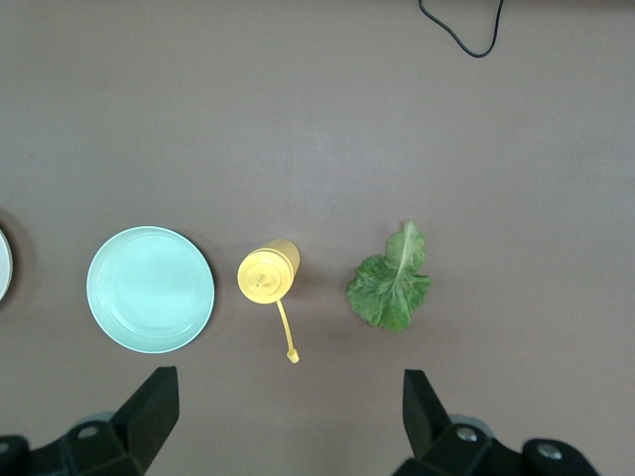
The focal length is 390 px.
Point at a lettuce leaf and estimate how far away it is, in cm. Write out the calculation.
Position in the image: (392, 283)
Edge pixels: (361, 318), (425, 254)
Apparent size = √((425 − 361)² + (318 − 254)²) = 91 px
Actual size ≈ 14.0 cm
Distance = focal length × actual size ÷ apparent size = 390 × 14.0 ÷ 91 = 60.0 cm
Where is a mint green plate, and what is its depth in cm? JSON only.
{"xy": [152, 288], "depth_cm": 60.2}
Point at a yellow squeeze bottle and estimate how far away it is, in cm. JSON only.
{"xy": [269, 273], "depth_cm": 42.9}
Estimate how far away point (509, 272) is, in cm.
59.7
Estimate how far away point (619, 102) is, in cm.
57.5
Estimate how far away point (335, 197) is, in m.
0.595
